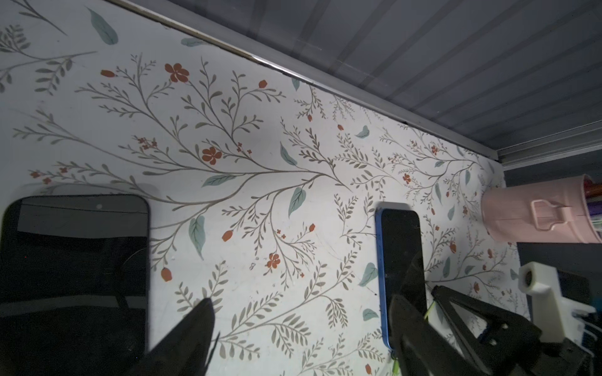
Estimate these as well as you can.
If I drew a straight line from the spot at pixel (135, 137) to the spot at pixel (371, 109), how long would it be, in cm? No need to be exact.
Approximately 29 centimeters
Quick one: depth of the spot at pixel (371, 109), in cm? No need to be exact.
Approximately 32 centimeters
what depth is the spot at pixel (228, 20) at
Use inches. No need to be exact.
Approximately 9 inches
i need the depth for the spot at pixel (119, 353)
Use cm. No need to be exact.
Approximately 14 centimeters
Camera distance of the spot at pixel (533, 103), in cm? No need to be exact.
Approximately 34 centimeters
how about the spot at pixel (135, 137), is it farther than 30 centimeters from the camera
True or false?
False
